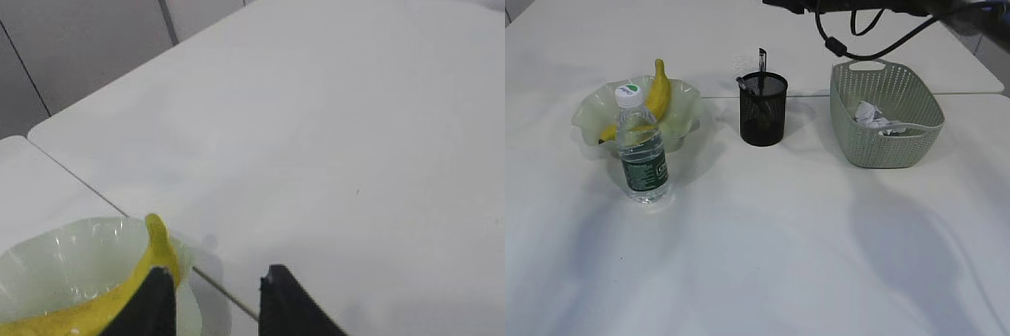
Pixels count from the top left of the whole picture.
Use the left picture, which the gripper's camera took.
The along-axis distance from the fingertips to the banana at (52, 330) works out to 8.1 in.
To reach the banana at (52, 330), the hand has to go left.
